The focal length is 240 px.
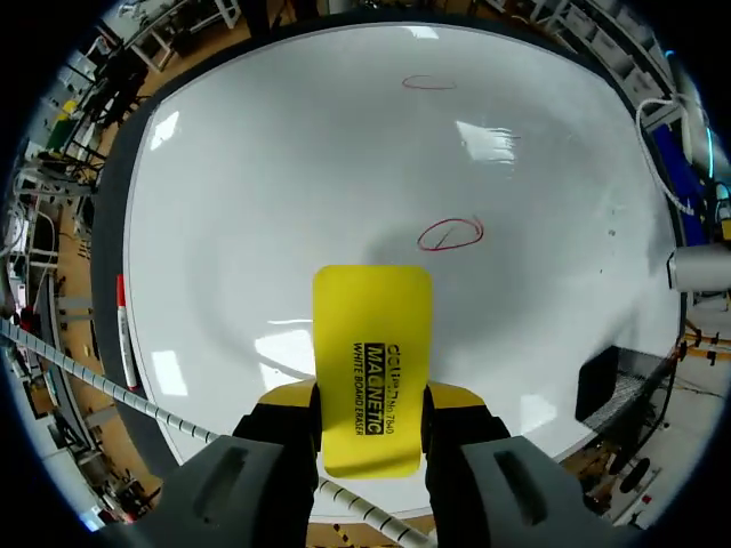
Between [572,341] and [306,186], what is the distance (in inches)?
10.61

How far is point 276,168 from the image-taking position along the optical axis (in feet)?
0.564

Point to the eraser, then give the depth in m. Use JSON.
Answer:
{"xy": [374, 367], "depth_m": 0.088}

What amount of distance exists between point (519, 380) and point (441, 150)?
7.89 inches

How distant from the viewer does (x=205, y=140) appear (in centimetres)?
17.6

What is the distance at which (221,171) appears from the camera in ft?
0.569

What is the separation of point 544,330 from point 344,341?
0.568 ft

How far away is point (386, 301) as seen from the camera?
8.7 cm

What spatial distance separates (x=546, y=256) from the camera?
6.45 inches

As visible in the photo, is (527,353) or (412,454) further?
(527,353)

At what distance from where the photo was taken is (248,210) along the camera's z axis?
0.171m

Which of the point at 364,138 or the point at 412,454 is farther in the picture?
the point at 364,138

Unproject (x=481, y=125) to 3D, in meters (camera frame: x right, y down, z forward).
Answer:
(0.100, -0.140, 0.170)

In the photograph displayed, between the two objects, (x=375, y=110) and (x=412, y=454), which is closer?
(x=412, y=454)

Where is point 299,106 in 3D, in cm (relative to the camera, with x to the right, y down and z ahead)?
(-6.7, -16.0, 17.4)

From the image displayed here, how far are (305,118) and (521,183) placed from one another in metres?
0.197

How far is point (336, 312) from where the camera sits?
0.087 metres

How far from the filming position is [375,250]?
167mm
